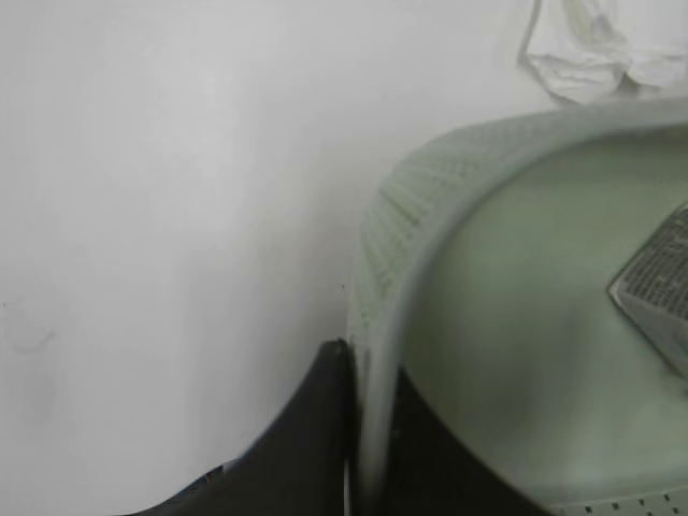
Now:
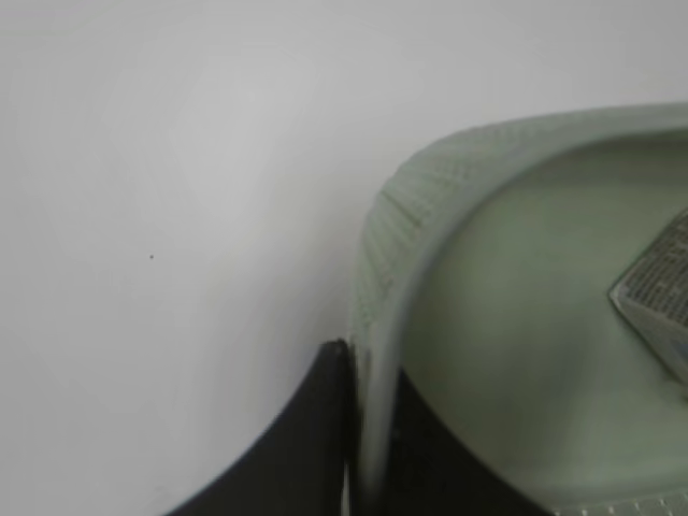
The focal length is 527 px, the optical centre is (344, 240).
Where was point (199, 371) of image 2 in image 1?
[26, 158]
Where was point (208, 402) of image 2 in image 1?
[44, 197]
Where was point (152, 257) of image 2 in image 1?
out of view
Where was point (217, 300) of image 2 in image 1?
[35, 62]
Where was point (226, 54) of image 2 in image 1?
out of view
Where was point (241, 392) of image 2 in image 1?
[86, 184]
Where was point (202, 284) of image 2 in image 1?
[11, 41]
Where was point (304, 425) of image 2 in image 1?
on the gripper
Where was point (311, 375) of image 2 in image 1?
on the gripper
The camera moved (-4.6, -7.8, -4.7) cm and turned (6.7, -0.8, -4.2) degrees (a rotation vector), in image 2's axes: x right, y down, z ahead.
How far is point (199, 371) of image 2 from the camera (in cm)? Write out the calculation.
Match in image 1: (26, 158)
Lens distortion: small
With the camera's turn undone = (26, 158) rotated by (-6.7, 0.8, 4.2) degrees = (45, 198)
Disparity in y = 198 - 371 = -173 px
Pixels from centre = 198 - 240 = -42 px
Depth = (focal length * move down - pixels from centre * move ahead) / disparity = (527 * (-7.8) - (-42) * (-4.7)) / (-173) = (-4110.6 - 197.4) / (-173) = -4308 / (-173) = 24.9 cm
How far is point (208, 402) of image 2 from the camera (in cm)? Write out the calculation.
Match in image 1: (44, 197)
Lens distortion: small
With the camera's turn undone = (44, 197) rotated by (-6.7, 0.8, 4.2) degrees = (57, 237)
Disparity in y = 237 - 402 = -165 px
Pixels from centre = 237 - 240 = -3 px
Depth = (focal length * move down - pixels from centre * move ahead) / disparity = (527 * (-7.8) - (-3) * (-4.7)) / (-165) = (-4110.6 - 14.1) / (-165) = -4124.7 / (-165) = 25.0 cm
